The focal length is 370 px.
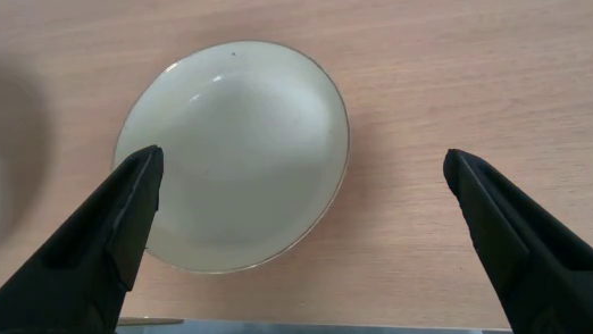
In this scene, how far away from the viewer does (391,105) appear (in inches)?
9.76

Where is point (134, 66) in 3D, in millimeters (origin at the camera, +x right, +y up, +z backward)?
(-141, 88, -317)

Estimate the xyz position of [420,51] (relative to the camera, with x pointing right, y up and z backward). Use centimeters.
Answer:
(8.4, 7.8, -25.6)

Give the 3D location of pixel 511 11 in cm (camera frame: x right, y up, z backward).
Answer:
(14.2, 10.3, -25.2)

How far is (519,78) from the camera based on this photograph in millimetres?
237

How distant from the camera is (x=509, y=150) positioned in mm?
224

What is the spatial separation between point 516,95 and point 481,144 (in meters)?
0.04

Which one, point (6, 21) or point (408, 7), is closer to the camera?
point (408, 7)

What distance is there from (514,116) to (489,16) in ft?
0.24

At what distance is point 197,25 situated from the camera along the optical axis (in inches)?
12.22

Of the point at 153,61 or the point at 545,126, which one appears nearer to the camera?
the point at 545,126

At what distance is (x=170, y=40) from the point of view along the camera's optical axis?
0.31 meters

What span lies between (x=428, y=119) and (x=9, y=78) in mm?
386

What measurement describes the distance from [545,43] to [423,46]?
0.240 feet

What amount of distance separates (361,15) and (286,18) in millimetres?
58

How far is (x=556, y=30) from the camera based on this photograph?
24.2 cm

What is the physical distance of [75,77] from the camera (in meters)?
0.33

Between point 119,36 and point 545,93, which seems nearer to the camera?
point 545,93

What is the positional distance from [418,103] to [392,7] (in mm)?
79

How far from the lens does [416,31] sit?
261mm

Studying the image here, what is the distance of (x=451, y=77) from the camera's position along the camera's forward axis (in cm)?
24.6
